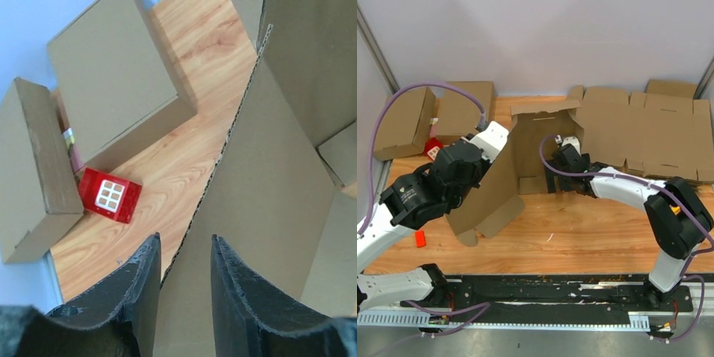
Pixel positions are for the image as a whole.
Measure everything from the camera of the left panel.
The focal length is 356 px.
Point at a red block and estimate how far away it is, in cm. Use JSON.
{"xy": [110, 195], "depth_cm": 55.0}
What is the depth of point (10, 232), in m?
0.58
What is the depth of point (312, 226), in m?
0.40
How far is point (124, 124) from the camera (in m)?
0.52
